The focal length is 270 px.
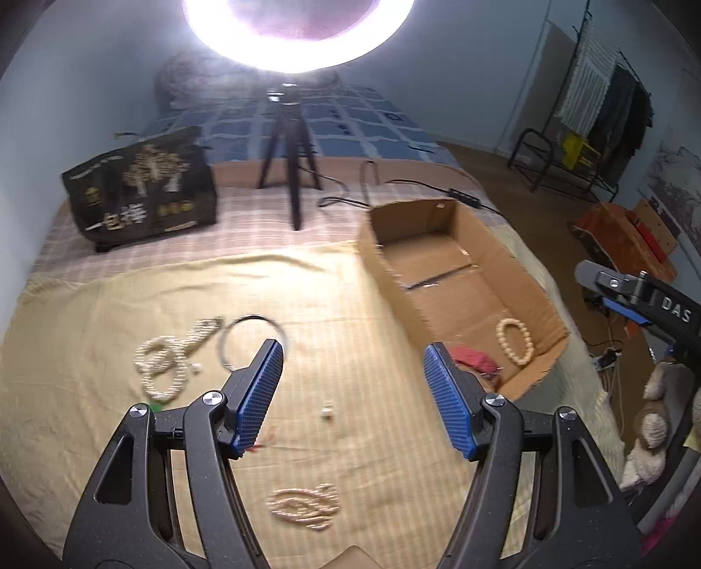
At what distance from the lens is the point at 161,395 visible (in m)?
0.20

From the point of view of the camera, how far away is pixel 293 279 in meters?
0.31

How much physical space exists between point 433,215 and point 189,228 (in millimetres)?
362

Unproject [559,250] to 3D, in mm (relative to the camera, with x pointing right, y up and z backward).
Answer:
(1080, 133, -1095)

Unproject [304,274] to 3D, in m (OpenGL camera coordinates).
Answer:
(-0.056, 0.002, -0.320)

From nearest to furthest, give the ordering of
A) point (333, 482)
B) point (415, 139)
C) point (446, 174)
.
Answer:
point (333, 482)
point (446, 174)
point (415, 139)

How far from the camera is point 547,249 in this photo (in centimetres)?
107.9

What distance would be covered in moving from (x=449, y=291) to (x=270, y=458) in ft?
0.92

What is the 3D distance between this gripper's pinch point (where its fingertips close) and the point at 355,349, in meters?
0.14

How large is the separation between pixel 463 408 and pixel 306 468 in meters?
0.19

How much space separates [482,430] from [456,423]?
0.01 meters

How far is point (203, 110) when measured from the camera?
0.74 metres

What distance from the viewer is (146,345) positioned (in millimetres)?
224

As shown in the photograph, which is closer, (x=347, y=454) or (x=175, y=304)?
(x=347, y=454)

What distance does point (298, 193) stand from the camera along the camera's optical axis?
0.37 metres

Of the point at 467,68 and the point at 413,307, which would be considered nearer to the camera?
the point at 413,307

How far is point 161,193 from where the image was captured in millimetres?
286

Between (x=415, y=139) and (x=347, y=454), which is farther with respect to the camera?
(x=415, y=139)

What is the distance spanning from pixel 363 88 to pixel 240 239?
1.32 metres

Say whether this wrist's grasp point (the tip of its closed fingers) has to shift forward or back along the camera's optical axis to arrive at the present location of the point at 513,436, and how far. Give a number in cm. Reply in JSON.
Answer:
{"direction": "back", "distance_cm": 7.5}

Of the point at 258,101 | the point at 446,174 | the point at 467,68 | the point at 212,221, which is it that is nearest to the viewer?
the point at 212,221

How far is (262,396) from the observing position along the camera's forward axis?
87 millimetres

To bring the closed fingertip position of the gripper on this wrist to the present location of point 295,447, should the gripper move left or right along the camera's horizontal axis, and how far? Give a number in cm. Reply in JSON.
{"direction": "left", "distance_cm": 4.9}

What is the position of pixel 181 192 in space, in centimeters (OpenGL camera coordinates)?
(-22.8, 11.3, -29.9)

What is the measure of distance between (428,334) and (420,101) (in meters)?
1.75

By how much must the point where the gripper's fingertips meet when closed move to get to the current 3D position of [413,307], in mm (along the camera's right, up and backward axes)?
(57, 7, -109)

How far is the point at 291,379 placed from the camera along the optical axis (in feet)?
0.79
